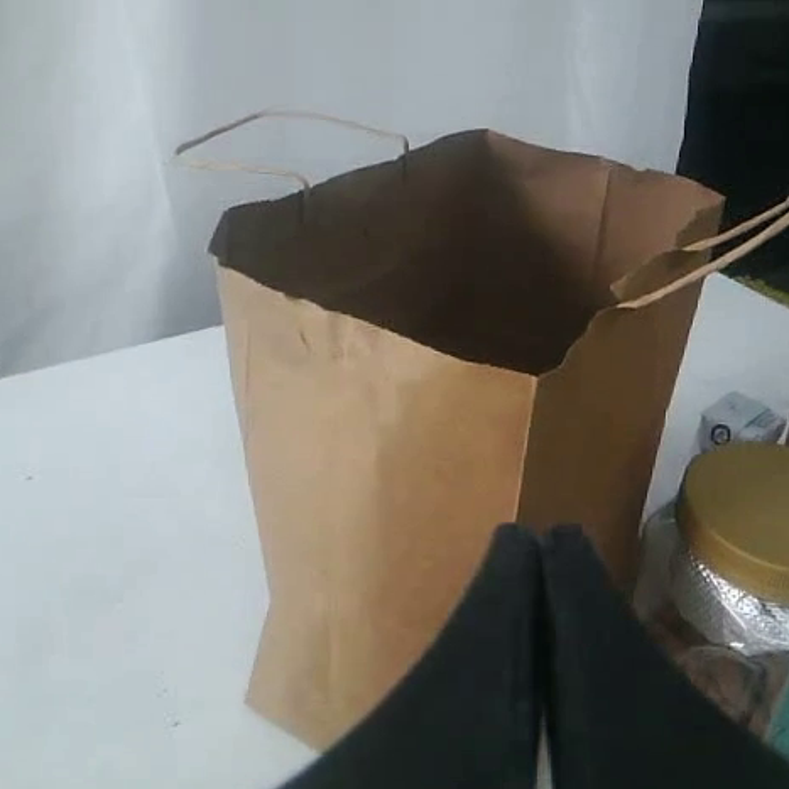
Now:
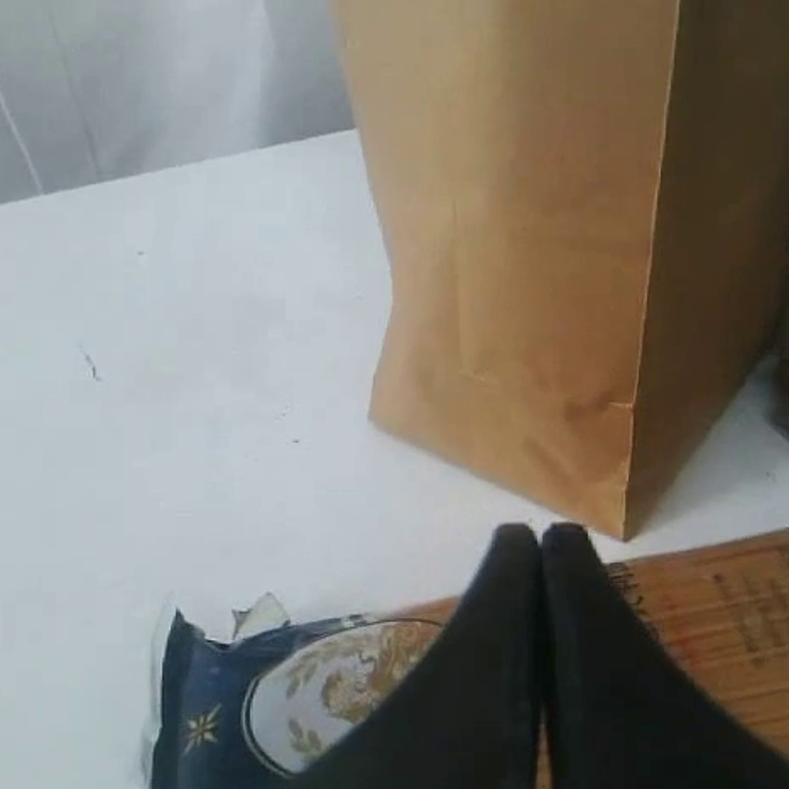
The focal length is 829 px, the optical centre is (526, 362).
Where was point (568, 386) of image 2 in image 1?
hidden
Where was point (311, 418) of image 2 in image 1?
[191, 702]
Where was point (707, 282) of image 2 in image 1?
hidden
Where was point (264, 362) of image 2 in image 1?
[148, 628]
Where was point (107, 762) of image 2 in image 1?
out of view
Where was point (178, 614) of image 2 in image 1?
out of view
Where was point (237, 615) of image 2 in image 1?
out of view
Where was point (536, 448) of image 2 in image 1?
hidden
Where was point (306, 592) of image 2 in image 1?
out of view
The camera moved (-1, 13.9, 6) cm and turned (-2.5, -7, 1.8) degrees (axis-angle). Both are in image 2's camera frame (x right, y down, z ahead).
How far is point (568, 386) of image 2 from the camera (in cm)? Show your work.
In image 1: hidden, so can't triangulate
Depth ≈ 31.6 cm
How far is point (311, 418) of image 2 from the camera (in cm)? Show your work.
In image 1: (191, 702)
Lens distortion: small
With the camera's turn undone = (191, 702) rotated by (2.5, 7, -1.8) degrees = (318, 656)
Disparity in y = 656 - 418 = 238 px
Pixels from centre = 656 - 362 = 294 px
Depth = (focal length * move down - pixels from centre * move ahead) / disparity = (829 * 13.9 - 294 * 6) / 238 = (11523.1 - 1764) / 238 = 9759.1 / 238 = 41.0 cm
